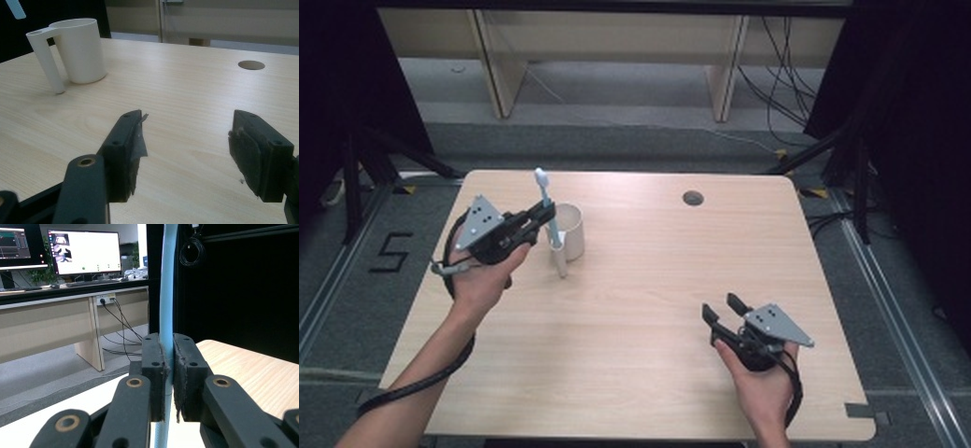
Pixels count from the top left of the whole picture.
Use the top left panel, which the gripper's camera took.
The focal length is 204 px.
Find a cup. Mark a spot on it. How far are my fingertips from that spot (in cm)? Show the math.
Where the fingertips would meet: at (184, 123), depth ≈ 11.2 cm
Cup: at (80, 49), depth ≈ 32.0 cm
Ahead = object depth - fingertip depth = 32.0 - 11.2 = 20.8 cm
Right of the fingertips ≈ -14.8 cm
Down from the fingertips ≈ -10.5 cm
Total distance = sqrt(ahead^2 + right^2 + down^2) = sqrt(20.8^2 + (-14.8)^2 + (-10.5)^2) = 27.6 cm
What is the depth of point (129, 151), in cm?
7.8
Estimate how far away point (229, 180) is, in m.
0.185
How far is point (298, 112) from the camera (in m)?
0.263
